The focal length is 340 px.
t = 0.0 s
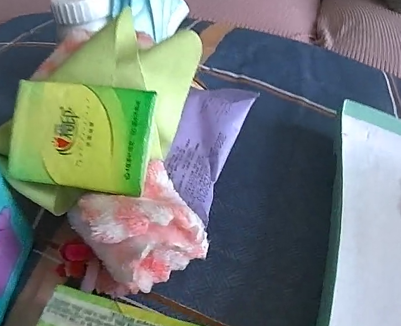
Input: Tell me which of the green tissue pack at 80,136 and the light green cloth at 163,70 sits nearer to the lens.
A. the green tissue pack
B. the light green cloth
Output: A. the green tissue pack
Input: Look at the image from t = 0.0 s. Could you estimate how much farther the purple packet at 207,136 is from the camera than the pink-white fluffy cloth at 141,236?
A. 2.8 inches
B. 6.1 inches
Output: A. 2.8 inches
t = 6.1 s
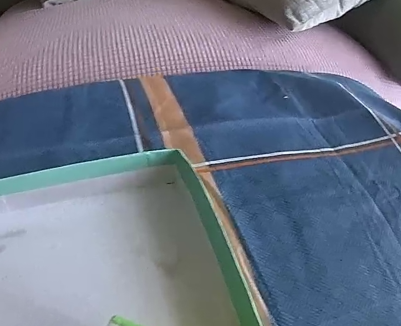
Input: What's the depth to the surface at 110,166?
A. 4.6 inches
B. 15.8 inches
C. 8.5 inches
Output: C. 8.5 inches
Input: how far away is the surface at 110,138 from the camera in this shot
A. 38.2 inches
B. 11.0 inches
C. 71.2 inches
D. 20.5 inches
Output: B. 11.0 inches
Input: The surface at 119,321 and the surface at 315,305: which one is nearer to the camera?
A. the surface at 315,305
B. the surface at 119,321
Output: B. the surface at 119,321
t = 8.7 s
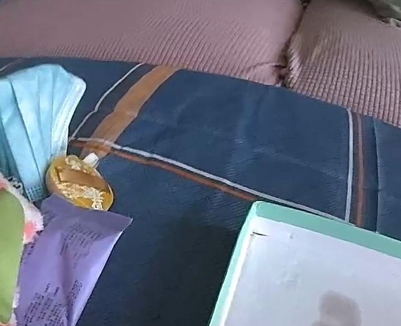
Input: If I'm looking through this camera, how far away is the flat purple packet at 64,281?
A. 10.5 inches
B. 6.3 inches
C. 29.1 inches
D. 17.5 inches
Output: B. 6.3 inches
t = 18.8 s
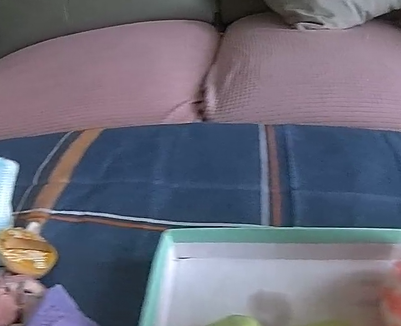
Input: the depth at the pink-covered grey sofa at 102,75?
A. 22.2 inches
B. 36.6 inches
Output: A. 22.2 inches
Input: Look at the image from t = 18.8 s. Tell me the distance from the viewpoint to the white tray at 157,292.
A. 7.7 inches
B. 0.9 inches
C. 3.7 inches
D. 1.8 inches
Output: A. 7.7 inches
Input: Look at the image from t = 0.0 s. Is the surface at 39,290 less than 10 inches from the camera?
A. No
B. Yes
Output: B. Yes
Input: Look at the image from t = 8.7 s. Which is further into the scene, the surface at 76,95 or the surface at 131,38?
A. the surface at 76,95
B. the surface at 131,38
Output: B. the surface at 131,38
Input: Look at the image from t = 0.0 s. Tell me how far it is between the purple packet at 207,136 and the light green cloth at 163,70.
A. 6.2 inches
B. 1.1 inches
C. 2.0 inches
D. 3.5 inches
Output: C. 2.0 inches
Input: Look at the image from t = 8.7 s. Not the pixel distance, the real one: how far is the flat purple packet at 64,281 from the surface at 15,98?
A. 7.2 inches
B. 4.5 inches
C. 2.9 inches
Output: B. 4.5 inches
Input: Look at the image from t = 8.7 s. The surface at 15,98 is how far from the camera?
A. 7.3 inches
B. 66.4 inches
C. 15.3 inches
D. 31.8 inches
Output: A. 7.3 inches
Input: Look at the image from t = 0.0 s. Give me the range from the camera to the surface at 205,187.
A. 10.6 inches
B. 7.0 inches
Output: B. 7.0 inches
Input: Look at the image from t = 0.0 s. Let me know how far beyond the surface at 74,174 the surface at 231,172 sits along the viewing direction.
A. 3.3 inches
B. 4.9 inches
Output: A. 3.3 inches
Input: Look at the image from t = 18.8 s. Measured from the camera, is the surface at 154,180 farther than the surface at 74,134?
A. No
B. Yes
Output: A. No
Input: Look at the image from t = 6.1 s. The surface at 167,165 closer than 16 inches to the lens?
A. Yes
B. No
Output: A. Yes
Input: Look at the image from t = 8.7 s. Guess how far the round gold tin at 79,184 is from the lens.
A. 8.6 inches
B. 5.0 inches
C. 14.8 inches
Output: A. 8.6 inches
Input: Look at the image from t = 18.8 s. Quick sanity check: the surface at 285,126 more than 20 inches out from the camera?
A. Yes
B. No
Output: B. No
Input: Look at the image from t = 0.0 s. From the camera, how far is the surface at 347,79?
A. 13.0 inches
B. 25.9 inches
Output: A. 13.0 inches
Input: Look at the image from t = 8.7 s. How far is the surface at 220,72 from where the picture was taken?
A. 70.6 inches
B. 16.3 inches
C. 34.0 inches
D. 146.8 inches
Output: B. 16.3 inches
